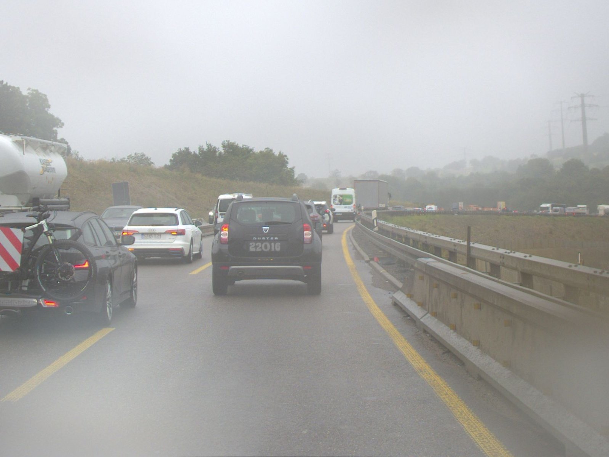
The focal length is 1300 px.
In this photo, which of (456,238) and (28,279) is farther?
(456,238)

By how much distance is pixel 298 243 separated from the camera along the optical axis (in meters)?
20.6

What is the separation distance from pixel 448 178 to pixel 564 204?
59.6 inches

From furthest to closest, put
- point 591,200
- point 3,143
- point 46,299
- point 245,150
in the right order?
point 3,143 > point 245,150 > point 591,200 > point 46,299

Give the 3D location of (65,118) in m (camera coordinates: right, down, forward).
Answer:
(-2.63, -1.21, 14.30)

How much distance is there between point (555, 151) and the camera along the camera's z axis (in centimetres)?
1669

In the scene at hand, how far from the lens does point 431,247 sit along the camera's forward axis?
16.9 meters

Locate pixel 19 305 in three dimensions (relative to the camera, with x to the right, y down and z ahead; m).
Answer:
(-3.12, 0.84, 14.21)

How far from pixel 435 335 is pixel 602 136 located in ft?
12.0

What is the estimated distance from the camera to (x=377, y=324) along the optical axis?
16964mm

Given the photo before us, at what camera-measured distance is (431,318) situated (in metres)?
16.7

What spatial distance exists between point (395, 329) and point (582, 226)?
8.93 ft

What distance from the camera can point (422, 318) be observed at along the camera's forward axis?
1698 cm

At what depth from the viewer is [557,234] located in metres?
16.7

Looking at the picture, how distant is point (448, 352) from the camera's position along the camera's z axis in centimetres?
1688

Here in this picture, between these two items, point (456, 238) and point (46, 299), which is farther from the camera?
point (456, 238)

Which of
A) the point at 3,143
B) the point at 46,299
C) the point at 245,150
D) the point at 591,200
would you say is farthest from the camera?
the point at 3,143

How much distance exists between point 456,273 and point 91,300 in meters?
4.83

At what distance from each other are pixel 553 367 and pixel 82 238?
7.05 m

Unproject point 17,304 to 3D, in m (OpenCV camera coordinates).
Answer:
(-3.15, 0.82, 14.26)

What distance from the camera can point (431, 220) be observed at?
55.7 ft

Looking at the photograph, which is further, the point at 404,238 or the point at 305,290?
the point at 305,290

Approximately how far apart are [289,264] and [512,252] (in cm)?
465
